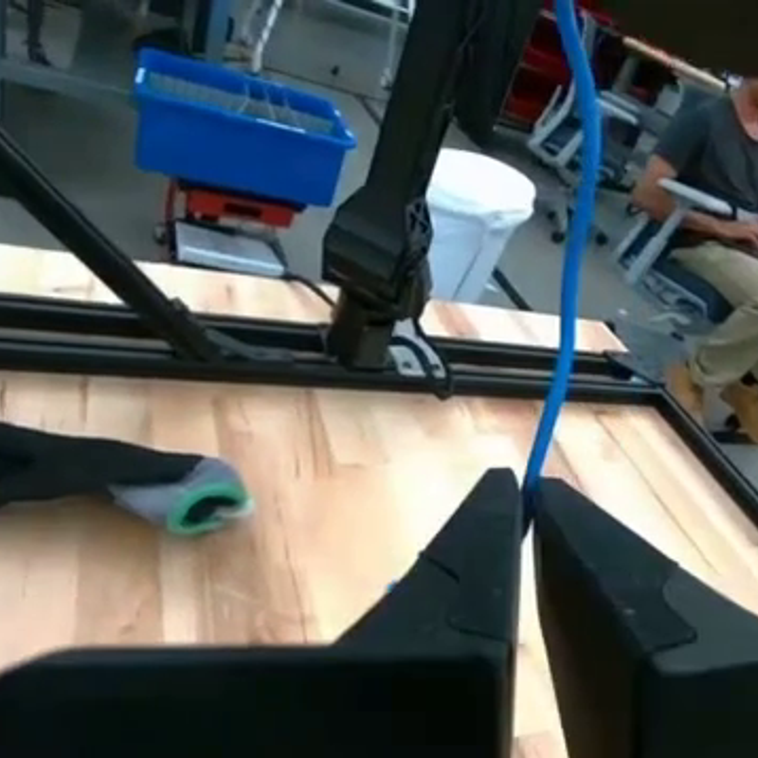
Operator: In which lateral direction, left or right, does the dark glove sit relative to the gripper?
Robot: left
Operator: How far ahead of the fingertips is the dark glove, measured along the gripper's pointing direction? Report lengths in cm. Digits only.
Robot: 26.5
